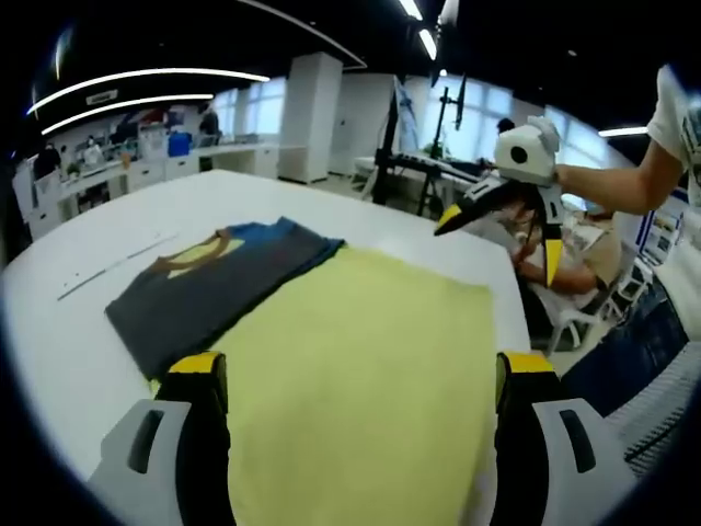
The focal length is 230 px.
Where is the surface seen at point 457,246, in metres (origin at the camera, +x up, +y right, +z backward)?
(0.026, 0.205, -0.463)

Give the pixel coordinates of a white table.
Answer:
[99,329]

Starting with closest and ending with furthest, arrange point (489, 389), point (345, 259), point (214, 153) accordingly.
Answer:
point (489, 389), point (345, 259), point (214, 153)

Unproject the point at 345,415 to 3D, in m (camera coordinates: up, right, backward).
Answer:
(-0.118, -0.011, -0.145)

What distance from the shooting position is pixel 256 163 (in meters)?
2.516

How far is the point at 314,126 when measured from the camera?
352.7 cm

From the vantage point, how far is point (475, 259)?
0.416 meters

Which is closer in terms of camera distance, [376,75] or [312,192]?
[312,192]

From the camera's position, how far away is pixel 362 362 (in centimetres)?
19.4

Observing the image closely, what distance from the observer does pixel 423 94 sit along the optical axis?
3545 millimetres

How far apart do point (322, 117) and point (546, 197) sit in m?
4.271

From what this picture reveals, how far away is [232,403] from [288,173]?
422.2 centimetres

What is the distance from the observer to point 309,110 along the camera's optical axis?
3357 millimetres

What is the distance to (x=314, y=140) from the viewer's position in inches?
144.33

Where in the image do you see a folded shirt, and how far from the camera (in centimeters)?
(208, 296), 21.3 centimeters

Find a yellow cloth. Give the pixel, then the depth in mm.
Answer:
(362, 373), 183 mm

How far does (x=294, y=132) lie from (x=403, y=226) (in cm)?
402.9

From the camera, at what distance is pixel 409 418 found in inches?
5.80

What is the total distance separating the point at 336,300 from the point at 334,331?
4.8cm

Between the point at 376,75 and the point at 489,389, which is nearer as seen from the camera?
the point at 489,389
